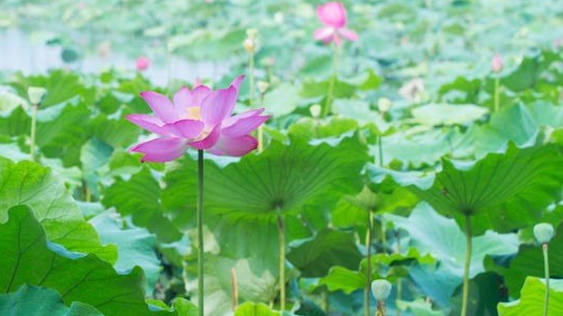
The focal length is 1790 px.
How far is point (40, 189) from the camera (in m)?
3.699
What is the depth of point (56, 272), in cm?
336.5
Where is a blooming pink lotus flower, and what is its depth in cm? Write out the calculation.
Pixel: (196, 123)
Endpoints: (129, 121), (268, 117)
Apparent span = sqrt((268 - 129)^2 + (121 - 117)^2) = 139 px
Physical span ≈ 24.2 cm
Depth = focal length * physical span / apparent span = 1790 * 24.2 / 139 = 311.6 cm
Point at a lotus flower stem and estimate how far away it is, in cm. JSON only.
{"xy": [200, 265], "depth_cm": 304.8}
